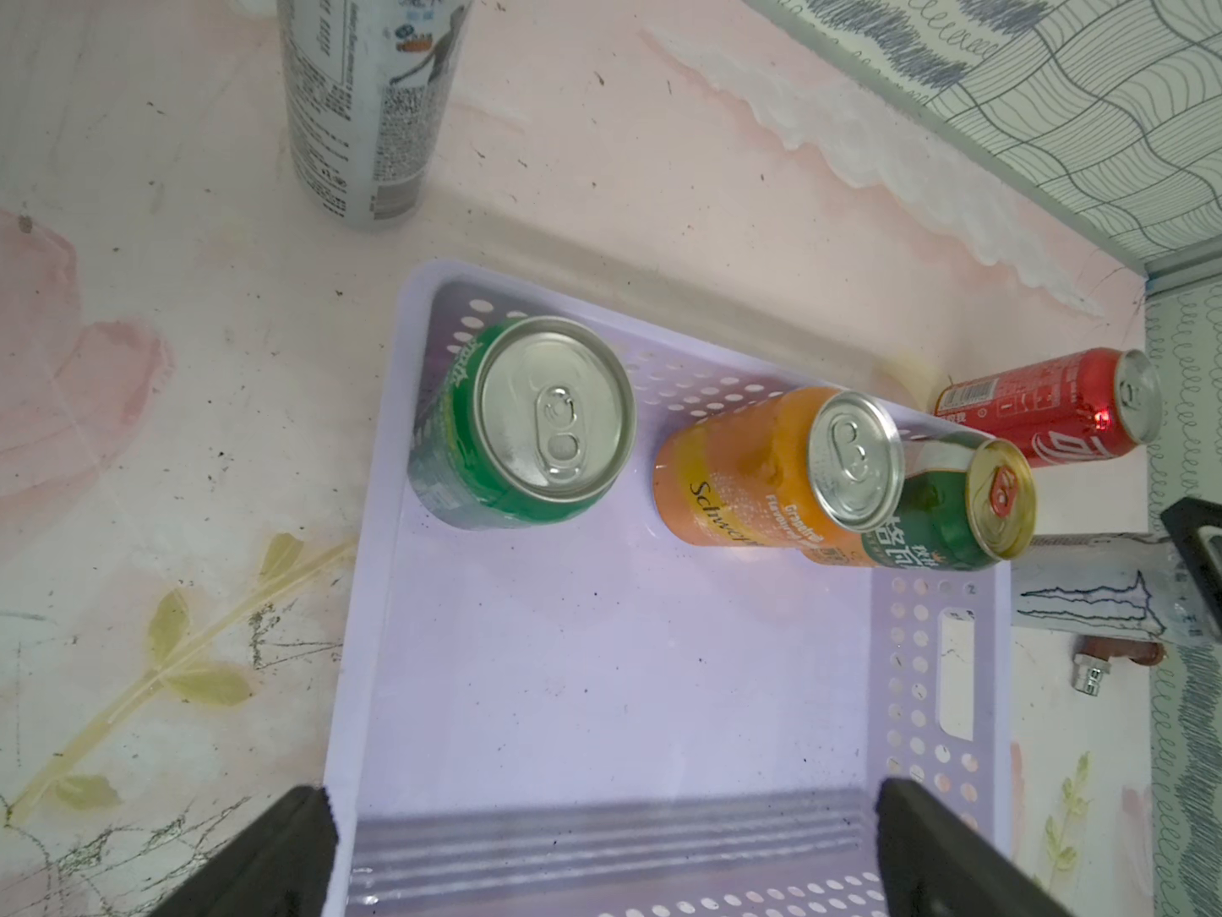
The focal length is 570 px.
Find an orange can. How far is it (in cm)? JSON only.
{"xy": [785, 470], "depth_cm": 22.6}
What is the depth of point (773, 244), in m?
0.379
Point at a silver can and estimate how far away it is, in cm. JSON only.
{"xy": [368, 51], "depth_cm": 16.8}
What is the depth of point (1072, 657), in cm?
49.2
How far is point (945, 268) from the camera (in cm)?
45.8
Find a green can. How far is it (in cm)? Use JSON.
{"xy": [526, 424], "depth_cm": 17.4}
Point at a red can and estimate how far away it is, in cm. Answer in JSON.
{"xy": [1072, 406], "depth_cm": 34.4}
